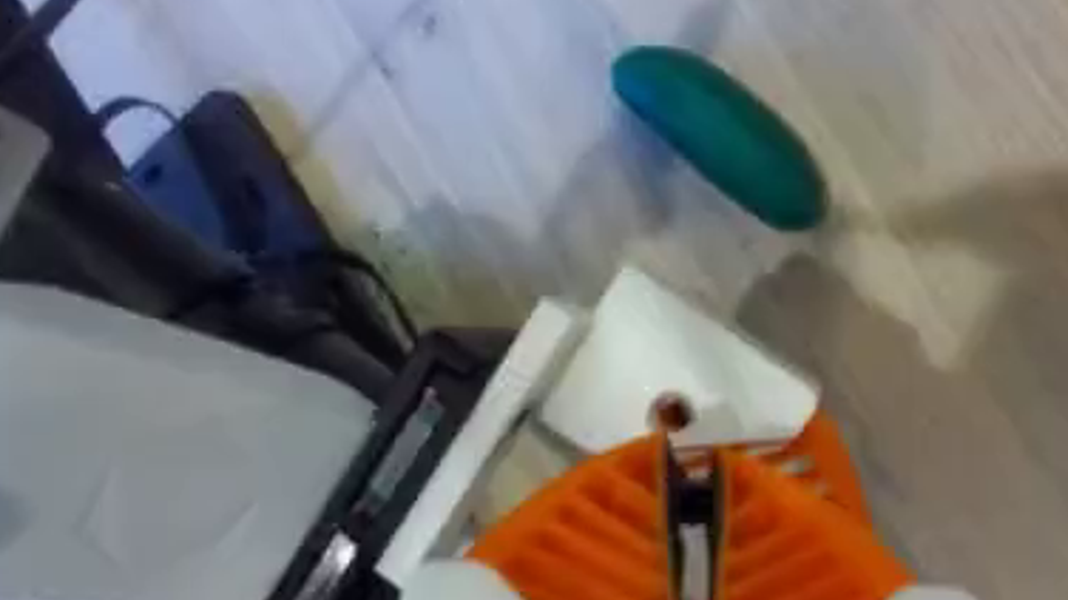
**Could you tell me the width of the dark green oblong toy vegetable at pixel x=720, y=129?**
Around 3.1 cm.

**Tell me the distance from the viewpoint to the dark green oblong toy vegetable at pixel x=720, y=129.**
Around 35.6 cm.

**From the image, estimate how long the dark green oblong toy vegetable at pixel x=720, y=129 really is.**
Around 9.1 cm.

